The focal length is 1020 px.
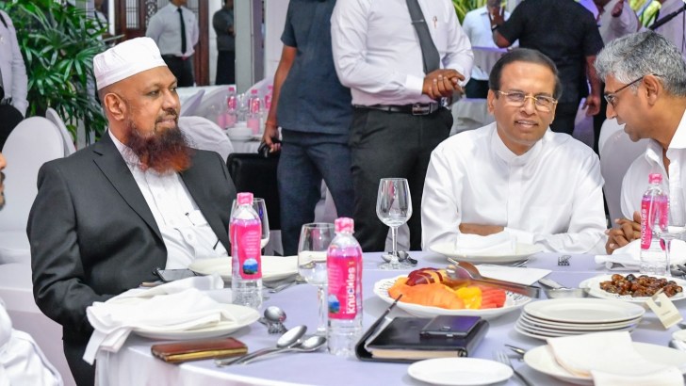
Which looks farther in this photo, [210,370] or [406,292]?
[406,292]

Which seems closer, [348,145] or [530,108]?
[530,108]

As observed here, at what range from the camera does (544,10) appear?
625cm

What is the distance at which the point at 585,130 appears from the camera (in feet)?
23.4

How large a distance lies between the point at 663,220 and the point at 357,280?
3.26 feet

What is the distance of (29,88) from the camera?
24.6 ft

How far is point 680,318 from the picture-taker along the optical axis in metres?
1.98

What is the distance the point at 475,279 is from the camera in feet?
7.61

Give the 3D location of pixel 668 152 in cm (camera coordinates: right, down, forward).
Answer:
(107, -13, 333)

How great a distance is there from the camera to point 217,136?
543 centimetres

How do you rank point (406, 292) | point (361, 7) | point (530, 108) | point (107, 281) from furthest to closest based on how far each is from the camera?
point (361, 7)
point (530, 108)
point (107, 281)
point (406, 292)

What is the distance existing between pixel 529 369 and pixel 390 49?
3.01m

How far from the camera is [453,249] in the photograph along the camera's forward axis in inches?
110

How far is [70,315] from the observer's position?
244cm

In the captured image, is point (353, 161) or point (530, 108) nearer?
point (530, 108)

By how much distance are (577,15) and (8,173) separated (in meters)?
3.46

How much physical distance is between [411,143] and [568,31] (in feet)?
6.99

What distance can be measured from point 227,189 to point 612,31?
4937 millimetres

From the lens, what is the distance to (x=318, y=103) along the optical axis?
497cm

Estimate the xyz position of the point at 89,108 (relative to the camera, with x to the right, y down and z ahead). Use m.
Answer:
(-1.94, -0.64, 7.77)

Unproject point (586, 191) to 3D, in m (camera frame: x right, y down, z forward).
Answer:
(0.82, 0.00, 3.44)

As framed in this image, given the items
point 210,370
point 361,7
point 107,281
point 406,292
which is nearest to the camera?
point 210,370

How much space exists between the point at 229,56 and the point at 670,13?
4.95 metres
